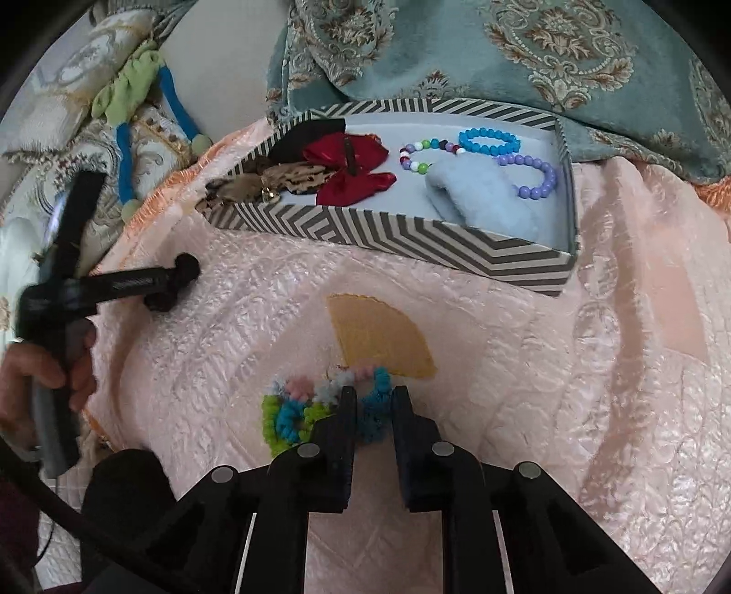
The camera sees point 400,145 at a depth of 10.0 inches.
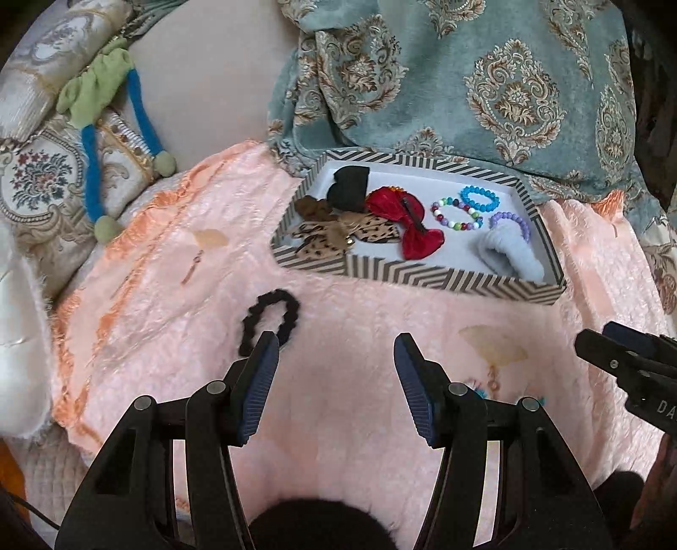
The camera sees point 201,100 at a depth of 18.1 inches.
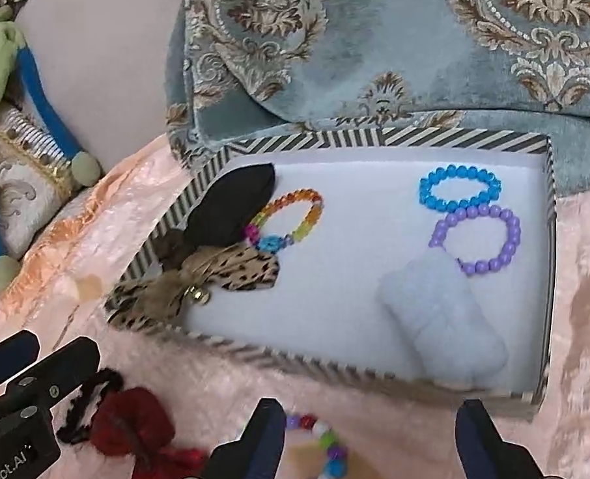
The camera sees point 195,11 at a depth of 16.8 inches.
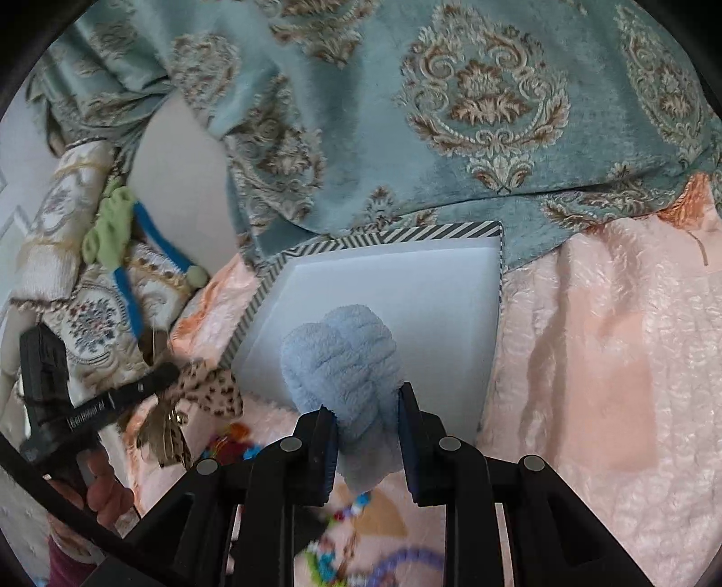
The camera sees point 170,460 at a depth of 7.1 inches.
